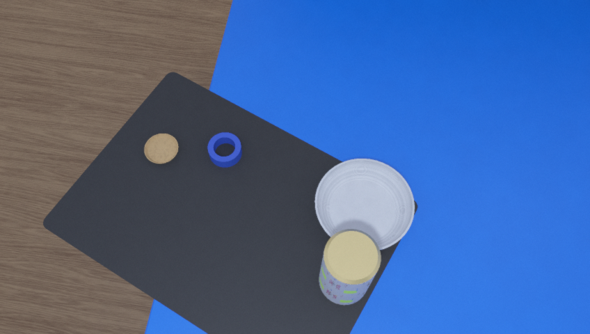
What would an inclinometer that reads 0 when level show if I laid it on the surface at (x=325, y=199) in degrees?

approx. 45°

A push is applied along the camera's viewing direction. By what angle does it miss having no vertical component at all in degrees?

approx. 65°

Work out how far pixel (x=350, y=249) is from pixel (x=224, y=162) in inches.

approx. 10.0 inches

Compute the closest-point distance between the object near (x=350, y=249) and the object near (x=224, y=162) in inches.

approx. 7.8 inches

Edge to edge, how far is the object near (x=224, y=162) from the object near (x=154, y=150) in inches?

approx. 1.8 inches

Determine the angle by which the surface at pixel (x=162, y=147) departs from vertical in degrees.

approx. 90°

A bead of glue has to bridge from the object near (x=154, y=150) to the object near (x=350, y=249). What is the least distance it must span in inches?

approx. 10.6 inches

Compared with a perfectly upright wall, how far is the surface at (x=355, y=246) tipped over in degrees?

approx. 90°

